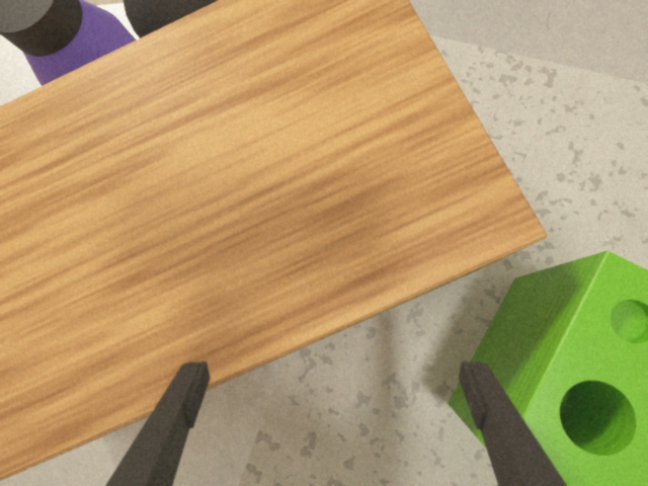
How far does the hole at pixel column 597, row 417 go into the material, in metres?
0.03
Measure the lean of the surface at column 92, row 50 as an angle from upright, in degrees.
25
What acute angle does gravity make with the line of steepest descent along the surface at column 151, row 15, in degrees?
40
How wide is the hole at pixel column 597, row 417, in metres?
0.02
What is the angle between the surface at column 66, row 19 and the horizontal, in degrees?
90
